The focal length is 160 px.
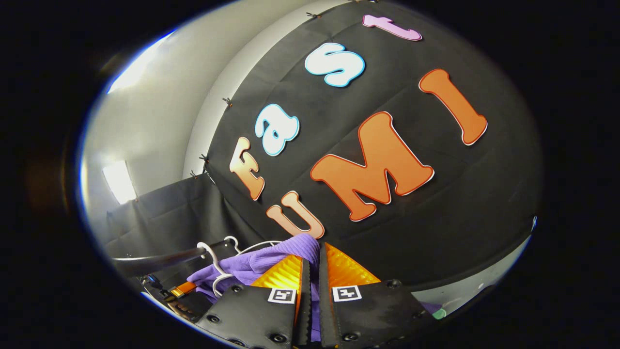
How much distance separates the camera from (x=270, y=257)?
0.448ft

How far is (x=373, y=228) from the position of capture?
567 millimetres

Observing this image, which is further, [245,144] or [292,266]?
[245,144]

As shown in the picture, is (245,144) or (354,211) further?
(245,144)

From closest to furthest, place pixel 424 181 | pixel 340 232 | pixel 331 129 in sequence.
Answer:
pixel 424 181 < pixel 331 129 < pixel 340 232

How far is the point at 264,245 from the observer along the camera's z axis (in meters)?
0.757

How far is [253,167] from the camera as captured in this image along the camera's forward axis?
768 mm

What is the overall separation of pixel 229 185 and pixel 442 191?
114.6cm

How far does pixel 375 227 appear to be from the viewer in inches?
22.15

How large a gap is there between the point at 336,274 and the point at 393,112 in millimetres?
510

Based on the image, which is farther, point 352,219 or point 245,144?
point 245,144

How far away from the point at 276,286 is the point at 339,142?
51.6cm

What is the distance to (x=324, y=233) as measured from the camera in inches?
26.57

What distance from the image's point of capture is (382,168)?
0.479m

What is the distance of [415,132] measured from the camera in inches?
15.42

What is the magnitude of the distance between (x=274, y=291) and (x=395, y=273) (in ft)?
2.946

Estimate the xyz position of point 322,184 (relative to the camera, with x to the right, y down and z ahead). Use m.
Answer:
(0.045, 0.030, 0.595)

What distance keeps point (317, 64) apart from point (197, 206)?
1.215 m

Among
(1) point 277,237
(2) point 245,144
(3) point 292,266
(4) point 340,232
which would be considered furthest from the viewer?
(1) point 277,237

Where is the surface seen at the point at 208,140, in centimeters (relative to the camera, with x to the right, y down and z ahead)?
(-77.8, -32.5, 95.3)

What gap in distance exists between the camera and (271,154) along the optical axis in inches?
26.91

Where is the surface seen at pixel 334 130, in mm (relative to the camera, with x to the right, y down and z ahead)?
(83, -192, 524)

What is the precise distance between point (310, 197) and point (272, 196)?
0.715 feet
